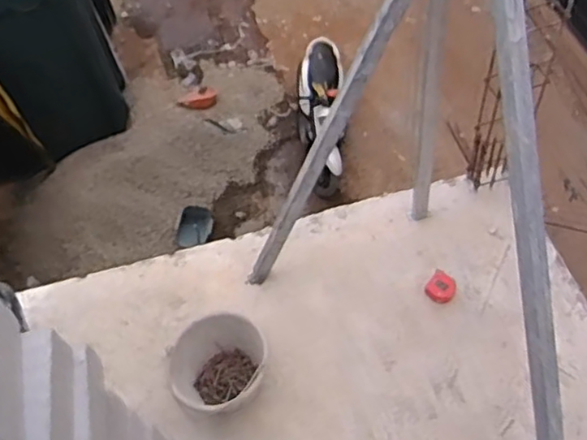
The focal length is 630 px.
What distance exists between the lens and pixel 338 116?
4.585 ft

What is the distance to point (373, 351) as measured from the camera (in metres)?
1.678

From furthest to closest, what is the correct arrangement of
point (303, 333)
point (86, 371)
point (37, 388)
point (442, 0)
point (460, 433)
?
point (303, 333)
point (460, 433)
point (442, 0)
point (86, 371)
point (37, 388)

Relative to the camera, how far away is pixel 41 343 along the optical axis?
2.935 ft

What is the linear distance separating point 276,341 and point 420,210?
1.899 feet

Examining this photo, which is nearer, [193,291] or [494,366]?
[494,366]

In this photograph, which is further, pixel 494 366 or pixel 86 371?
pixel 494 366

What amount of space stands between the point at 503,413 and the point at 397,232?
24.60 inches

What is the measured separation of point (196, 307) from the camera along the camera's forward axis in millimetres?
1790

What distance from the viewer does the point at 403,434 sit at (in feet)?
4.991

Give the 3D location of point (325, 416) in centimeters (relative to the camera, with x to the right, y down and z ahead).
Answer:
(8.2, 49.5, 158.3)

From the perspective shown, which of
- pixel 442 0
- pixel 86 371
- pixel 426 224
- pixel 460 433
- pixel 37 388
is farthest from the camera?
pixel 426 224

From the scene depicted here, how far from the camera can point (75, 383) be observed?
931 mm

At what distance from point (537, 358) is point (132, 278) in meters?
1.229

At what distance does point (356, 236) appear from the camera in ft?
6.260

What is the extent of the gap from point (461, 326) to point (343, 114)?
0.700m

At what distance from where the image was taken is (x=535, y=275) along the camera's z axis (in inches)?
41.28

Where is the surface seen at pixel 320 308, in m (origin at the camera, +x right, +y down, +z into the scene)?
(0.076, 0.249, 1.775)

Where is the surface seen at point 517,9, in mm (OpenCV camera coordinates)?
(355, -334, 985)

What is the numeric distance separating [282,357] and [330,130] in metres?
0.640

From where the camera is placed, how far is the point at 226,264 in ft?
6.289

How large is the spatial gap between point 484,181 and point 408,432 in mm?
855

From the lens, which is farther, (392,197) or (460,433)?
(392,197)
